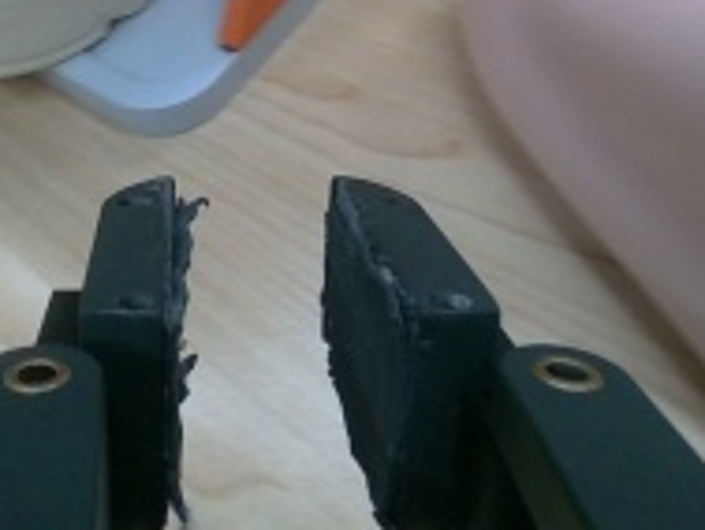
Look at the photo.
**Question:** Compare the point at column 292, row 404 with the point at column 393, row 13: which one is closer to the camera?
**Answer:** That would be the point at column 292, row 404.

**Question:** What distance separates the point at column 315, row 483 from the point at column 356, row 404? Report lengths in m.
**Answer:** The distance is about 0.096 m.

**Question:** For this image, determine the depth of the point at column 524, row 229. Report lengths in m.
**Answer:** Somewhere near 0.208 m.

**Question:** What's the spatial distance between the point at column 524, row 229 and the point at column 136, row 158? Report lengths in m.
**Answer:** Just about 0.105 m.

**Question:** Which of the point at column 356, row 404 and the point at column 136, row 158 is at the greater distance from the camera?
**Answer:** I'd go with the point at column 136, row 158.

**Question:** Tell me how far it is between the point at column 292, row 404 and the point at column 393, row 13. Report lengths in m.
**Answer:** They're about 0.122 m apart.

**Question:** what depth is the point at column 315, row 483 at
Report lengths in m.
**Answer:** The camera is 0.182 m from the point at column 315, row 483.

